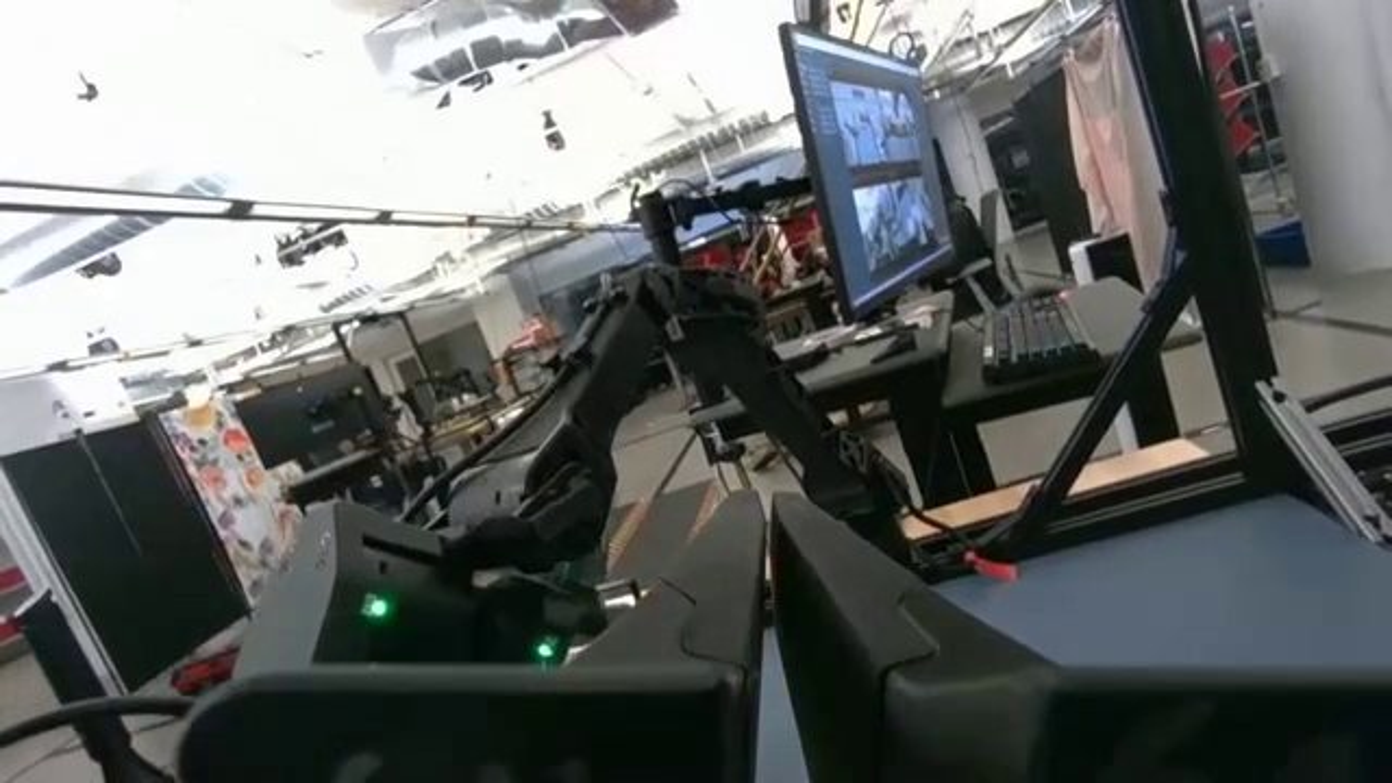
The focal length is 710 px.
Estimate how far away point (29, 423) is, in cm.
414.8
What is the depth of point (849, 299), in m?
1.010
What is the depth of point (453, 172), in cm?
484.3
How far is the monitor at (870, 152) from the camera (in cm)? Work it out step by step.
Real span ≈ 41.2 cm
Edge pixels: (848, 45), (899, 292)
Span in the image = √((899 - 848)² + (292 - 45)²) = 252 px
Depth = focal length · real span / span in the image = 710 · 41.2 / 252 = 116.1 cm
